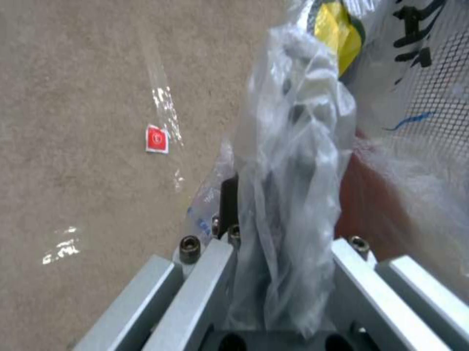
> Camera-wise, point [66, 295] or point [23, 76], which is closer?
It looks like point [66, 295] is nearer.
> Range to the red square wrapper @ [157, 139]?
Roughly 52.4 centimeters from the viewpoint.
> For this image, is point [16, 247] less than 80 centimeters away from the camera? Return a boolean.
True
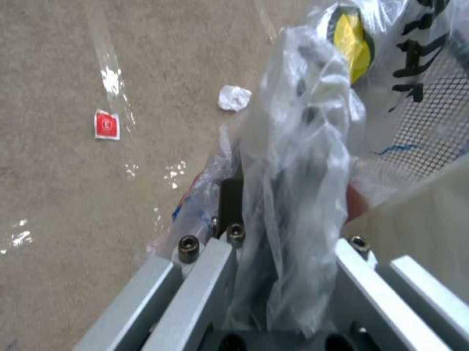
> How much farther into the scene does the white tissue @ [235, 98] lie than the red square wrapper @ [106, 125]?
15.1 centimeters more distance.
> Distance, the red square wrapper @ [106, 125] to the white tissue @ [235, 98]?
Just about 32.0 centimeters.
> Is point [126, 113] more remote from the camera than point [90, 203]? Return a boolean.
True
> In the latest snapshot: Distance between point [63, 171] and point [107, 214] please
That's roughly 10.0 centimeters.
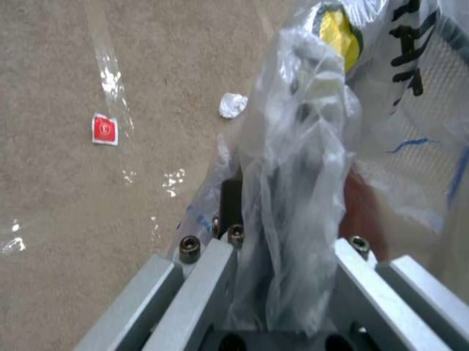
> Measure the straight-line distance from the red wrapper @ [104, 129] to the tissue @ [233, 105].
My estimate is 31.1 centimeters.
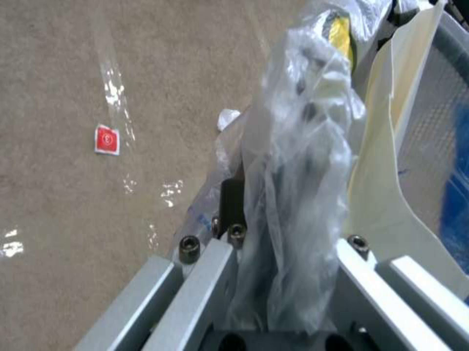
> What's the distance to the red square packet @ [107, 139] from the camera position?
It's about 50.8 centimeters away.
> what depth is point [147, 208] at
50.2 centimeters.
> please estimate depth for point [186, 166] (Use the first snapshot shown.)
Roughly 53.0 centimeters.
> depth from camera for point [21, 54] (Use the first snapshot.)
That's 50.1 centimeters.
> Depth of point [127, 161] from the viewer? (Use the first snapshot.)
About 49.2 centimeters from the camera.
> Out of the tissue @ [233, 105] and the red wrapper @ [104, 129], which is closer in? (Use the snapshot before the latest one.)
The red wrapper.
